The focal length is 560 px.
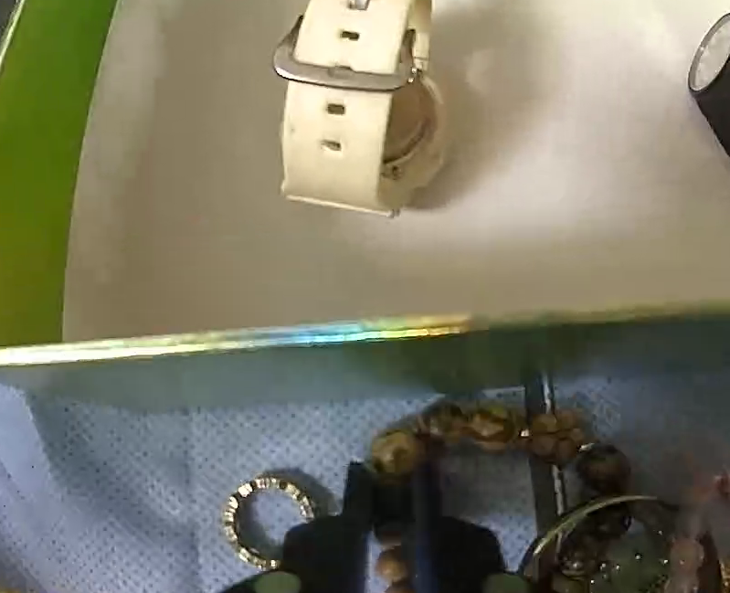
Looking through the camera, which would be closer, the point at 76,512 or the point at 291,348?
the point at 291,348

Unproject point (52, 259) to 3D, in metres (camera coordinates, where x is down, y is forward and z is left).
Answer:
(-0.008, 0.098, 0.061)

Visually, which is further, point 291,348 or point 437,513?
point 437,513

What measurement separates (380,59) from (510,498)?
9.9cm

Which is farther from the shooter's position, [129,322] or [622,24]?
[622,24]

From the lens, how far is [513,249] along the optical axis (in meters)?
0.139

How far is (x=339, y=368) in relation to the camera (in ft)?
0.263

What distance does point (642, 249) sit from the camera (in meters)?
0.138

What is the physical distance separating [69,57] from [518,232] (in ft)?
0.381

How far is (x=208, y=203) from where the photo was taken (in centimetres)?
14.5

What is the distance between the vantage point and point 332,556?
90 millimetres

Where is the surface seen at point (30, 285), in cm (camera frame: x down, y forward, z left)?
(-0.3, 8.9, 6.0)

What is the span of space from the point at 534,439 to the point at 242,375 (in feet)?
0.246

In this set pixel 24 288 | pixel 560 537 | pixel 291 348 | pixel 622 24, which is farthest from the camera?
pixel 622 24

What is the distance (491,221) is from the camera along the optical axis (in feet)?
0.465

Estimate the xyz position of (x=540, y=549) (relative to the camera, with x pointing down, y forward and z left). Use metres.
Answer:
(0.058, 0.116, -0.041)

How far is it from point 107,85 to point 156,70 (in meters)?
0.037

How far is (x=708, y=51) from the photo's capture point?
144 millimetres

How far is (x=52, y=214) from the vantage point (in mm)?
98

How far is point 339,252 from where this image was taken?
0.140 m

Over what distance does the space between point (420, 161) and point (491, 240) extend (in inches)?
1.07

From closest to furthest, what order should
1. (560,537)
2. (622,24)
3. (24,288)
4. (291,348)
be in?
(291,348)
(24,288)
(560,537)
(622,24)

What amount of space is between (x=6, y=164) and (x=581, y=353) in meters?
0.103
